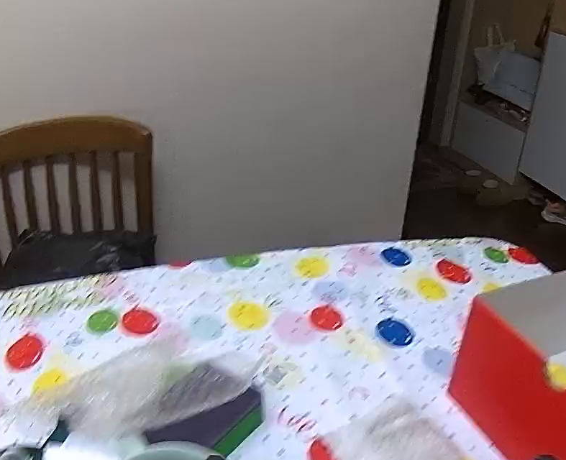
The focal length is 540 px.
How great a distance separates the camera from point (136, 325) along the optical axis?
0.544 m

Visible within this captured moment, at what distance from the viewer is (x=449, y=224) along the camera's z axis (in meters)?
2.476

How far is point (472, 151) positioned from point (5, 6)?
2.709 m

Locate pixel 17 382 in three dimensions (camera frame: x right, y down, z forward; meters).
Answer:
(-0.264, 0.132, 0.466)

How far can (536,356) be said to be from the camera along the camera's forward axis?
1.154 ft

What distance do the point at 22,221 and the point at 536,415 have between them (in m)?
1.186

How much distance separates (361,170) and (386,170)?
0.079 meters

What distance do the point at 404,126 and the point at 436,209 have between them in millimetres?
1253

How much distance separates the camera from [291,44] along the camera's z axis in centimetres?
124.6

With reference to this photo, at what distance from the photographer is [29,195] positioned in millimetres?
1170

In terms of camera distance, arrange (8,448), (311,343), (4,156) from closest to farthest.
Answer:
1. (8,448)
2. (311,343)
3. (4,156)

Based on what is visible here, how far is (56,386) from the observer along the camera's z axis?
1.409 feet

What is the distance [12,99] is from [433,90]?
2701 millimetres

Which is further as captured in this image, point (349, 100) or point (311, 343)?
point (349, 100)

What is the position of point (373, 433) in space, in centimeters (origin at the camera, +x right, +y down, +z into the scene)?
(6.9, 15.9, 39.8)

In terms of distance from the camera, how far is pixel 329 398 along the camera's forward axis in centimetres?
45.7

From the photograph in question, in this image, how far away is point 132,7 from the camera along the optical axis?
3.558 ft

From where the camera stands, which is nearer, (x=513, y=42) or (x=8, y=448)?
(x=8, y=448)

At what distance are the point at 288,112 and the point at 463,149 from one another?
2127mm

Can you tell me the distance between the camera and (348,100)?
4.486ft

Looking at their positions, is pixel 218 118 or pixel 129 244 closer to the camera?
pixel 129 244

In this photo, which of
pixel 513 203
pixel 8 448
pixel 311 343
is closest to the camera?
pixel 8 448

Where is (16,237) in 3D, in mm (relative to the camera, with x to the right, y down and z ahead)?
(-643, -9, 1190)
